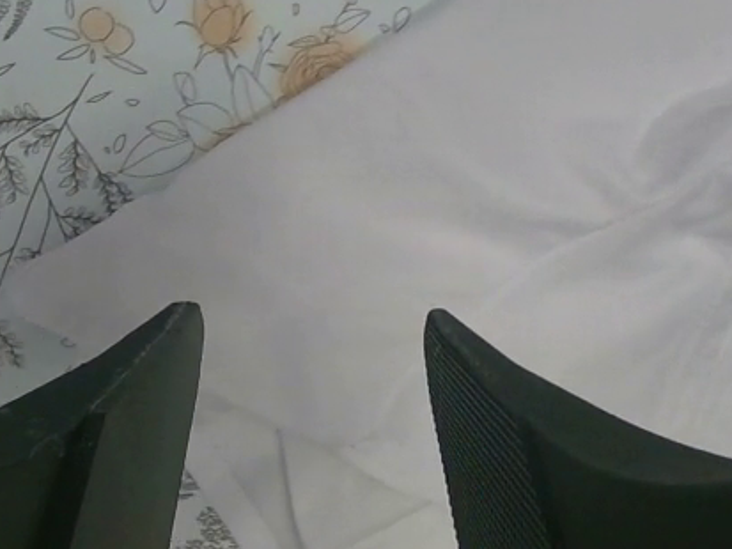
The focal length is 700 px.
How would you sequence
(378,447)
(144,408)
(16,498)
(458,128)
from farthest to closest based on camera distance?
(378,447), (458,128), (144,408), (16,498)

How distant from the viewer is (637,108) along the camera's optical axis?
0.822 feet

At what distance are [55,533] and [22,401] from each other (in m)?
0.027

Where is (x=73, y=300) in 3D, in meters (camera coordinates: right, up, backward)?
(-0.100, -0.009, -0.231)

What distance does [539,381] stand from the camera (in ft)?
0.335

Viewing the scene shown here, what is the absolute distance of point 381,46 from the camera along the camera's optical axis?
226mm

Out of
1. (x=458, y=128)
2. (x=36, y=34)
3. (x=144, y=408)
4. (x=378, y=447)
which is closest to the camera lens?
(x=144, y=408)

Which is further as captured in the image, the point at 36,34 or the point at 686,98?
the point at 686,98

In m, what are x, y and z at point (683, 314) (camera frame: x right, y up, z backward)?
(0.123, -0.015, -0.280)

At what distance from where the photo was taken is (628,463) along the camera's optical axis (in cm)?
7.2

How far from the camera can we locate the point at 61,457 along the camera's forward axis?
72 millimetres

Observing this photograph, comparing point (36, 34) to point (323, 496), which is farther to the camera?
point (323, 496)

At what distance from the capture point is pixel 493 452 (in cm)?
9.5

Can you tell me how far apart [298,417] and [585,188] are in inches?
5.27

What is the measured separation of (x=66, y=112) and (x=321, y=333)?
11.5cm

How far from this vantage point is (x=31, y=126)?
0.213 metres

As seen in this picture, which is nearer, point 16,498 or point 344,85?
point 16,498

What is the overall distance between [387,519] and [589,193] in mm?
148

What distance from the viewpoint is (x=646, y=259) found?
26.9cm

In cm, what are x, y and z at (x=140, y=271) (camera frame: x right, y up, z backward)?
(-7.6, 0.1, -23.1)

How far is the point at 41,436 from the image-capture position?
7.7cm

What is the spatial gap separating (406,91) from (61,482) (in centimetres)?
18.6
